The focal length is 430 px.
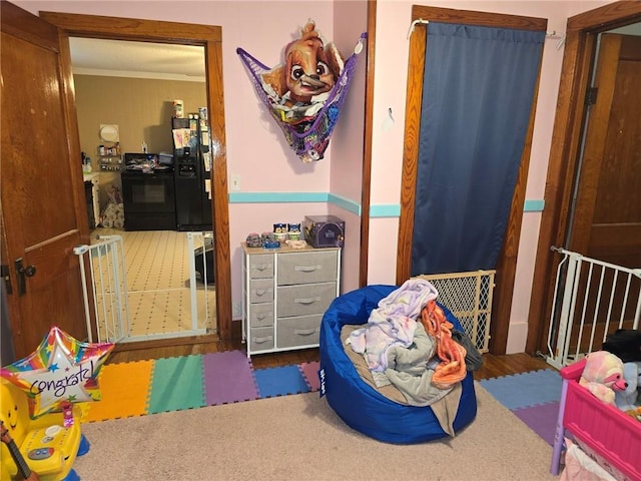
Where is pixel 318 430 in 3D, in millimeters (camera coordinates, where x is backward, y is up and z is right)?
(-2133, -934, -7)

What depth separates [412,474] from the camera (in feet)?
6.08

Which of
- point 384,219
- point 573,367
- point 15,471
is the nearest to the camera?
point 15,471

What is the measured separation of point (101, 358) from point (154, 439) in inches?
21.1

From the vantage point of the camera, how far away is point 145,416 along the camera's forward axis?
223 cm

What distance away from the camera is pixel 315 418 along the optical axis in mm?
2223

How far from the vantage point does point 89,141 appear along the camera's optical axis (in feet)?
22.7

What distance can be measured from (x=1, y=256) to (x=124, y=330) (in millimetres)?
1375

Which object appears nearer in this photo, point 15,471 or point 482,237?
point 15,471

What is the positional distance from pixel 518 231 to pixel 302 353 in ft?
5.28

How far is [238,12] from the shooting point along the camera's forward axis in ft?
8.94

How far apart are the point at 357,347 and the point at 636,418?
116cm

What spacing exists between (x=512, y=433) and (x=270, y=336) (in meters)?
1.49

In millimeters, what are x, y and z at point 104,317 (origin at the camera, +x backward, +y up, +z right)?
(-3111, -550, -1550)

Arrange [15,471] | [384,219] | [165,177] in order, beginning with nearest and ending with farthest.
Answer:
[15,471] → [384,219] → [165,177]

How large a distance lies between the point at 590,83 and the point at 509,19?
0.63m

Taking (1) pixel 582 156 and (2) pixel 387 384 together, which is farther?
(1) pixel 582 156

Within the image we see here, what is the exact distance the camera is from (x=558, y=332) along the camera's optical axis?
2848mm

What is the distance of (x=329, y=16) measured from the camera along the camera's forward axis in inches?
114

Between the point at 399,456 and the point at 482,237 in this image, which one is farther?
the point at 482,237

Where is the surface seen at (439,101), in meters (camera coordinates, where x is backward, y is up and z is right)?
(-2.39, 0.77, 0.66)

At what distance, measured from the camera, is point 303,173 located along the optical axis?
307 centimetres

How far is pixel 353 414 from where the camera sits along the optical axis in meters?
2.06
